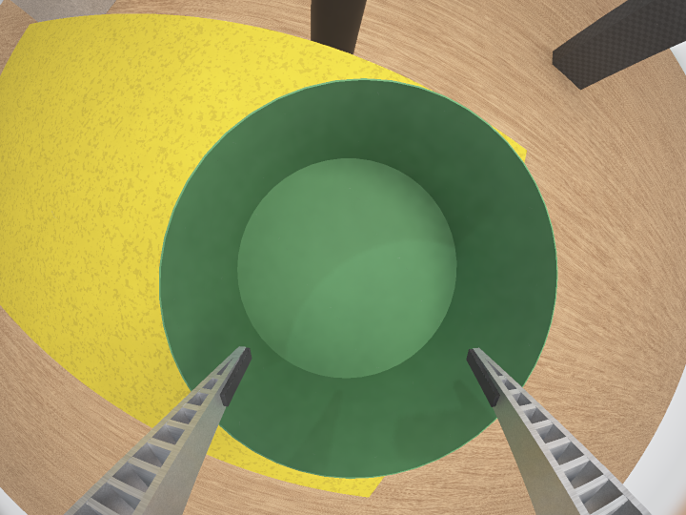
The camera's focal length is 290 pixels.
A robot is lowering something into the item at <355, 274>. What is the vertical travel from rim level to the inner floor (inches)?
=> 5.5 inches
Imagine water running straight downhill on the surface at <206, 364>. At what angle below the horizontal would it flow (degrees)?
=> 89 degrees
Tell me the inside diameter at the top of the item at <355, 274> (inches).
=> 9.5 inches
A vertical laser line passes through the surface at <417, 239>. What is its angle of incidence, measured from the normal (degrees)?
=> 0 degrees
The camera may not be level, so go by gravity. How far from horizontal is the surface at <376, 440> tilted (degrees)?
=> 89 degrees
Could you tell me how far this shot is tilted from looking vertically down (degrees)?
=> 7 degrees
